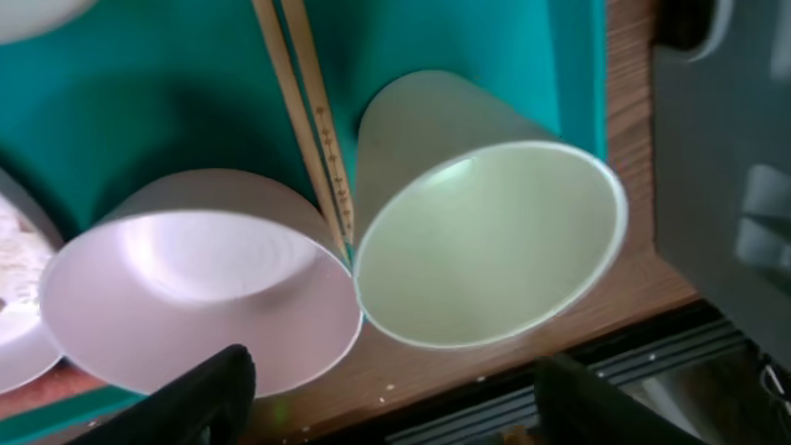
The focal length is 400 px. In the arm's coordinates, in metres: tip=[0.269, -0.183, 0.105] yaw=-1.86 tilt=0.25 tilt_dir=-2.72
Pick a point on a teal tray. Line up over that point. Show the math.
Teal tray: at (147, 85)
Where the gripper would land: (379, 291)
Error right in the picture ≈ -0.075 m
Error up in the picture ≈ 0.037 m
Picture right, in the arm's axes = (cos(yaw), sin(yaw)) = (cos(-1.86), sin(-1.86)) = (-0.285, -0.958)
Picture up, in the arm's axes = (-sin(yaw), cos(yaw)) = (0.958, -0.285)
Move = error right × picture right + error up × picture up = -0.075 × (-0.285, -0.958) + 0.037 × (0.958, -0.285) = (0.057, 0.061) m
New position = tip + move = (0.269, -0.183) + (0.057, 0.061) = (0.326, -0.122) m
Distance to move = √(0.057² + 0.061²) = 0.083 m
Lined up before moving (within 0.02 m)? 0.083 ≥ 0.02, so no
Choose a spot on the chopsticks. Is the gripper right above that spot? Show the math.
Chopsticks: at (314, 136)
Where the gripper would land: (379, 291)
Error right in the picture ≈ -0.017 m
Error up in the picture ≈ 0.013 m
Picture right, in the arm's axes = (cos(yaw), sin(yaw)) = (cos(-1.86), sin(-1.86)) = (-0.285, -0.958)
Picture up, in the arm's axes = (-sin(yaw), cos(yaw)) = (0.958, -0.285)
Move = error right × picture right + error up × picture up = -0.017 × (-0.285, -0.958) + 0.013 × (0.958, -0.285) = (0.017, 0.013) m
New position = tip + move = (0.269, -0.183) + (0.017, 0.013) = (0.286, -0.170) m
Distance to move = √(0.017² + 0.013²) = 0.021 m
Lined up (within 0.02 m)? 0.021 ≥ 0.02, so no
